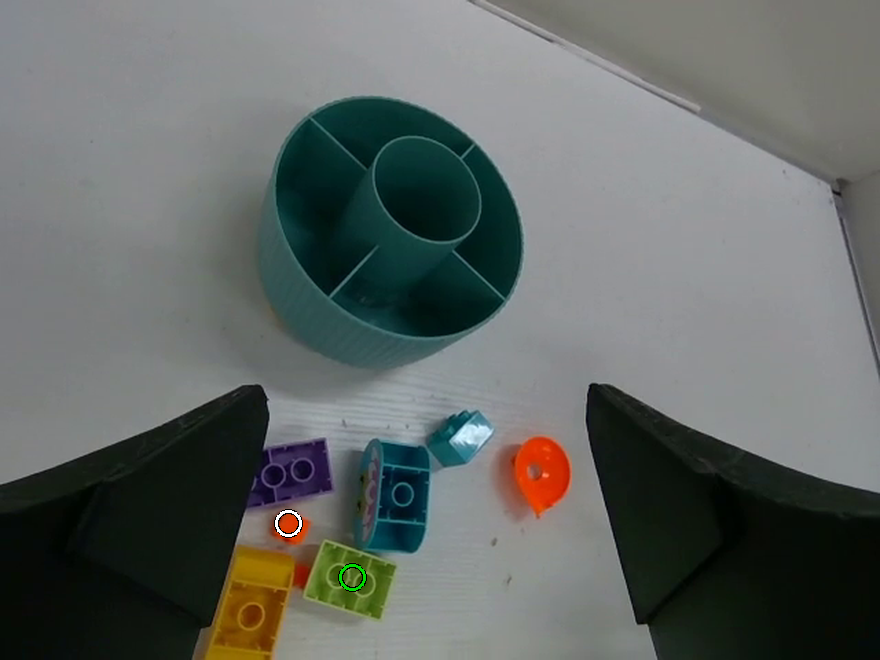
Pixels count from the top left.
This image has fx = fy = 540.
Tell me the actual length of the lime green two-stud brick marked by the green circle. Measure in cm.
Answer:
approximately 4.6 cm
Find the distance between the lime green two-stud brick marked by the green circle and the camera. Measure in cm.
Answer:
approximately 29.9 cm
